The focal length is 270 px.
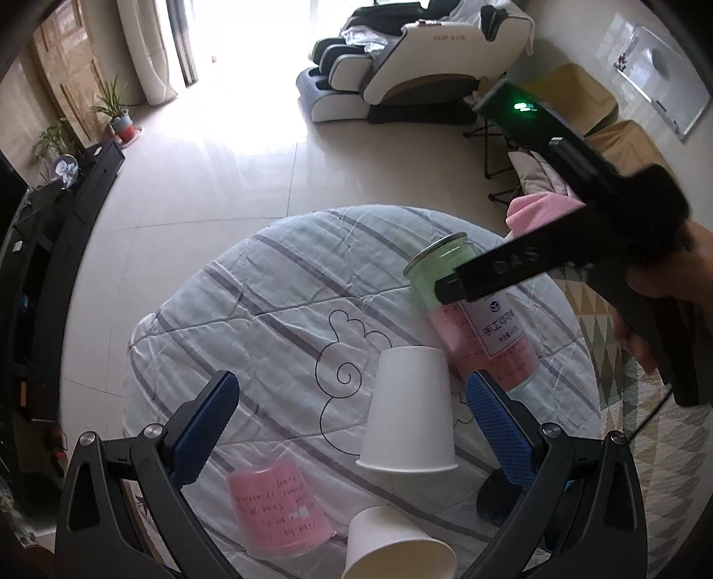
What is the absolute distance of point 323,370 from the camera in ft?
0.72

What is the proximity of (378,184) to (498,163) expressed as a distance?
87.9 cm

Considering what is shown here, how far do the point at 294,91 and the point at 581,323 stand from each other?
207.9cm

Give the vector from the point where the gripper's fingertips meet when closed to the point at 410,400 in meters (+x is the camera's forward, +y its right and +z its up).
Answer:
(0.035, 0.039, -0.035)

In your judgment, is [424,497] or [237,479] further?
[424,497]

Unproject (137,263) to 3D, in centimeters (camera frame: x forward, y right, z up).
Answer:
(95.8, -95.9, 13.4)

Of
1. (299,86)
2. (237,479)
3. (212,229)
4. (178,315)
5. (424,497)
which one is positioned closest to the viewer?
(237,479)

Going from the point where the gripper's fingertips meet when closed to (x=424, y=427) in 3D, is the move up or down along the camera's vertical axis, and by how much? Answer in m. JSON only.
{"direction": "down", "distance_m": 0.050}

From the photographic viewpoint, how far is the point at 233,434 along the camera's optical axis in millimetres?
191

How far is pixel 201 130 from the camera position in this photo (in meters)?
1.30

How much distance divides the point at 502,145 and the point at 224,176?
1.78 meters

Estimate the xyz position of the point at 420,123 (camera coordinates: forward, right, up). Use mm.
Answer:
(1476, 446, 1093)

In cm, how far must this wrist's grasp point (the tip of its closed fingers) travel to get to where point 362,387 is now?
9.8

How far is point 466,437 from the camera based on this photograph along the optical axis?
0.21 m

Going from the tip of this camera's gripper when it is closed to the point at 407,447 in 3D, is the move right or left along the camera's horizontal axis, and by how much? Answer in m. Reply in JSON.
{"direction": "right", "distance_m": 0.035}

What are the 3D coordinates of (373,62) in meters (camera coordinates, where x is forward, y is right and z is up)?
(1.012, 0.112, 1.165)

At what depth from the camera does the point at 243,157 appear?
4.027 feet

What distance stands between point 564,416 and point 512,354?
0.16m

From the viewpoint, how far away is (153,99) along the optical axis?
4.404 feet

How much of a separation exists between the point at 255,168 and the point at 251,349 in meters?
1.25

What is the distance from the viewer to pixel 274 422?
20.0 cm

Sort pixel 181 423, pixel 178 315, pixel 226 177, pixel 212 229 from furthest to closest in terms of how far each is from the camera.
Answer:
pixel 226 177 → pixel 212 229 → pixel 178 315 → pixel 181 423

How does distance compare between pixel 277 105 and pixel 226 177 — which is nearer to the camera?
pixel 226 177

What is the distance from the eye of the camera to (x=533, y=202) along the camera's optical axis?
0.64m

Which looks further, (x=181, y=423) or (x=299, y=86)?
(x=299, y=86)

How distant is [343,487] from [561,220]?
0.772 ft

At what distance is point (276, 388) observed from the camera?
0.690 feet
